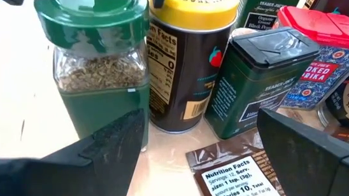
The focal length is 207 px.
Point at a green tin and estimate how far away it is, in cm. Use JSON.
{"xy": [261, 72], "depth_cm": 11.6}
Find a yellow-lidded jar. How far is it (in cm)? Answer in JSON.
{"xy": [191, 34], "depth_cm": 9.8}
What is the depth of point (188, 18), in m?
0.09
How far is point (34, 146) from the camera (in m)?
0.14
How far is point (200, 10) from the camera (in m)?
0.09
